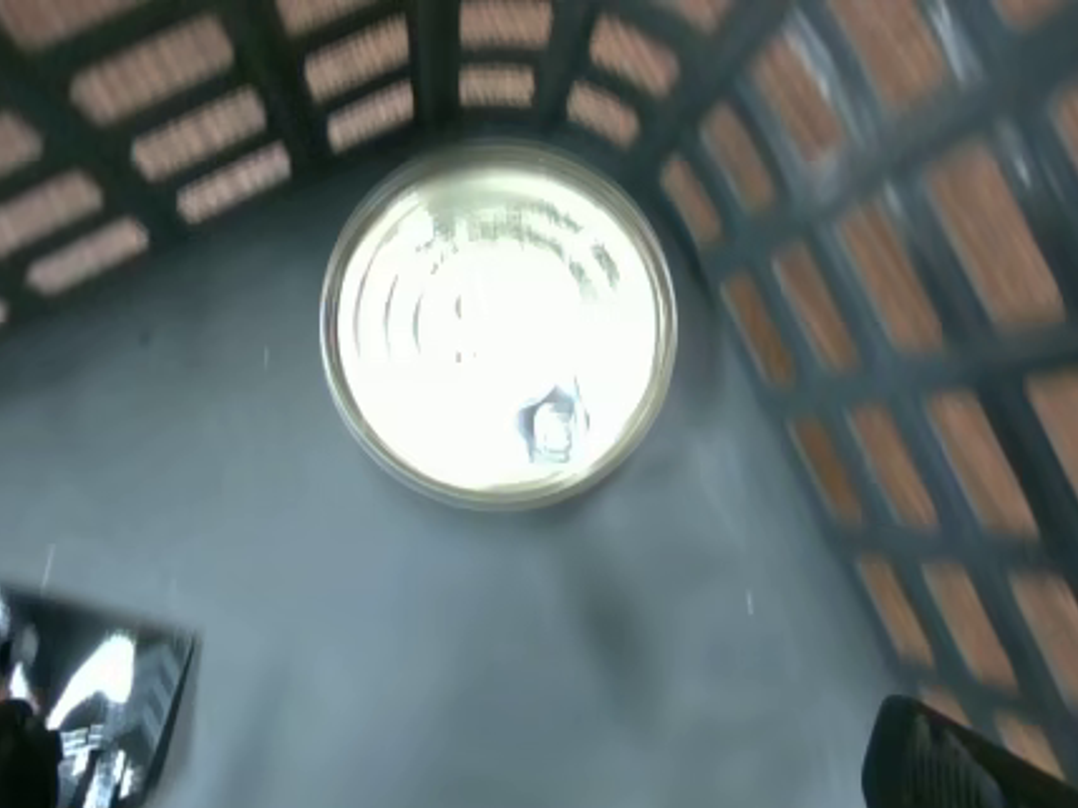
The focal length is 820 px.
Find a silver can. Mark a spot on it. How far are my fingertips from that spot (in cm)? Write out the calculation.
Where the fingertips would meet: at (451, 744), depth: about 9.5 cm
Silver can: at (499, 303), depth: about 19.8 cm
Forward = object depth - fingertip depth = 19.8 - 9.5 = 10.3 cm
Right of the fingertips: about 1.1 cm
Down from the fingertips: about -7.0 cm
Total distance = sqrt(forward^2 + right^2 + down^2) = sqrt(10.3^2 + 1.1^2 + (-7.0)^2) = 12.5 cm
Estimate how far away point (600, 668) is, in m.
0.208
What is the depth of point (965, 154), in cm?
11.2
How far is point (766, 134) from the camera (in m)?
0.149
